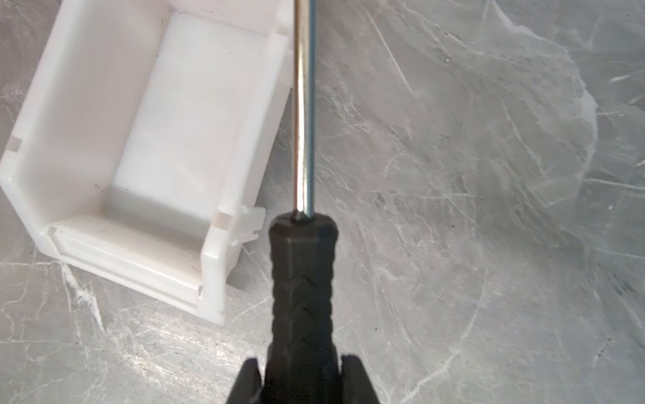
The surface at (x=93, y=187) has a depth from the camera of 24 cm.
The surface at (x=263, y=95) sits 18 cm from the camera.
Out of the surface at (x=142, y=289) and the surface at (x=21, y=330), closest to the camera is the surface at (x=142, y=289).
